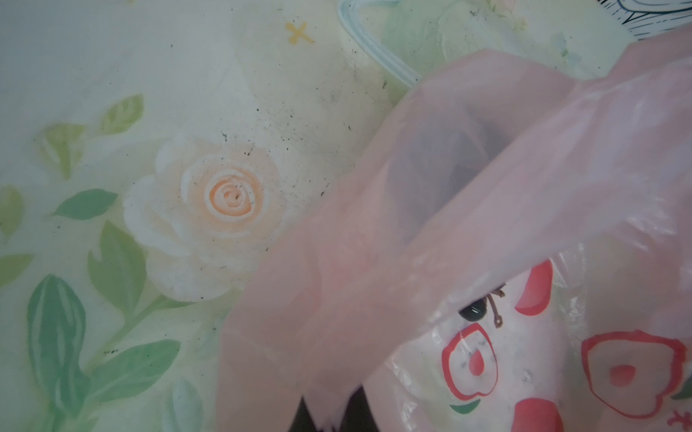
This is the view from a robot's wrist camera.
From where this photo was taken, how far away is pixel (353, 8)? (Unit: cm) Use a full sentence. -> Pixel (353, 8) sits 21.7 centimetres from the camera.
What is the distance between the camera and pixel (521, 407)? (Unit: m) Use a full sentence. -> The camera sees pixel (521, 407) at a depth of 0.201 metres.
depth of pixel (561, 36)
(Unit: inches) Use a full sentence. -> Pixel (561, 36) sits 12.2 inches from the camera.
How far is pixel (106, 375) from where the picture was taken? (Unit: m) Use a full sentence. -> Pixel (106, 375) sits 0.128 metres from the camera.
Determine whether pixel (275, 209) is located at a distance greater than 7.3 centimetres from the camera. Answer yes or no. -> yes
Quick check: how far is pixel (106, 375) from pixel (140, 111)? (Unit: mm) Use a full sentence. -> distance from pixel (106, 375) to pixel (140, 111) is roughly 141 millimetres
